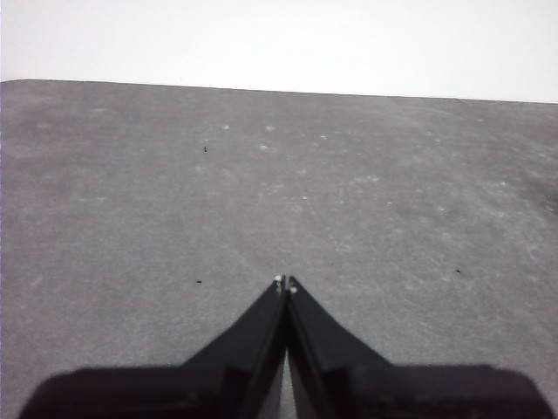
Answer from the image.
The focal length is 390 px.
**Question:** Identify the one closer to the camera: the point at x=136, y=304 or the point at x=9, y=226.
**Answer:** The point at x=136, y=304, by the look of it.

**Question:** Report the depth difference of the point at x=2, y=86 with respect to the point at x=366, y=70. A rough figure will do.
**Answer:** Roughly -5 inches.

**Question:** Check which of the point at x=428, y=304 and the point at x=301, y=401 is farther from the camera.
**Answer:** The point at x=428, y=304 is more distant.

